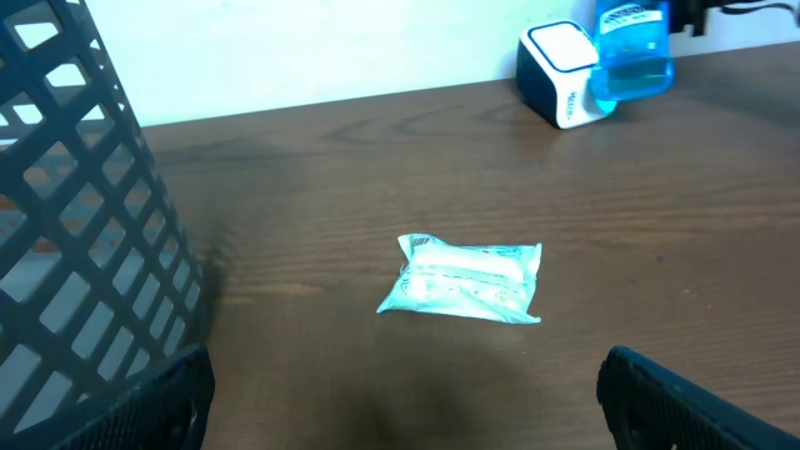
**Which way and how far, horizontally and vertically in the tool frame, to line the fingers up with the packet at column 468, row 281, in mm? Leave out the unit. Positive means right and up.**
(+50, -108)

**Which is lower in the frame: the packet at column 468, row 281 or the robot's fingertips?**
the robot's fingertips

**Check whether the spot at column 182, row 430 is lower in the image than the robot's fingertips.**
yes

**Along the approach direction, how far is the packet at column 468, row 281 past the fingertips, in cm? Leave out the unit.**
19.6

